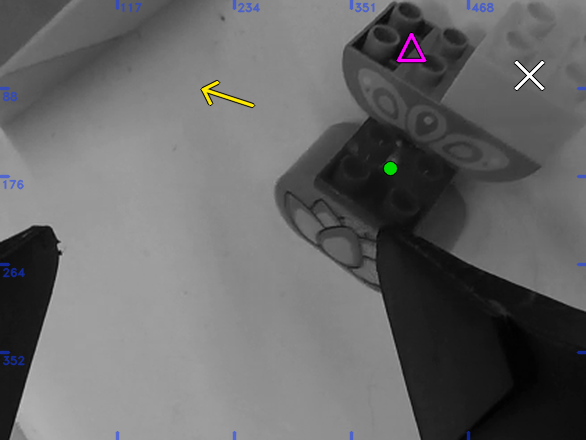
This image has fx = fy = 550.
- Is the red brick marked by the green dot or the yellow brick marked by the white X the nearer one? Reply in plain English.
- For the red brick marked by the green dot versus the yellow brick marked by the white X, closer to the camera is the yellow brick.
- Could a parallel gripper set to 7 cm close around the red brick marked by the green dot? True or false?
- True
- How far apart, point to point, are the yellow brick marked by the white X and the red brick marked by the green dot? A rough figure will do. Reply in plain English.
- The straight-line distance between the yellow brick marked by the white X and the red brick marked by the green dot is 4 cm.
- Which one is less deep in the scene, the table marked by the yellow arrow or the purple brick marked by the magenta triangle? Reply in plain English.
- Of the table marked by the yellow arrow and the purple brick marked by the magenta triangle, the one in front from the camera's view is the purple brick.
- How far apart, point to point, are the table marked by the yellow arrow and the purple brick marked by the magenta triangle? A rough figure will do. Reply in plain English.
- The Euclidean distance from the table marked by the yellow arrow to the purple brick marked by the magenta triangle measures 10 cm.
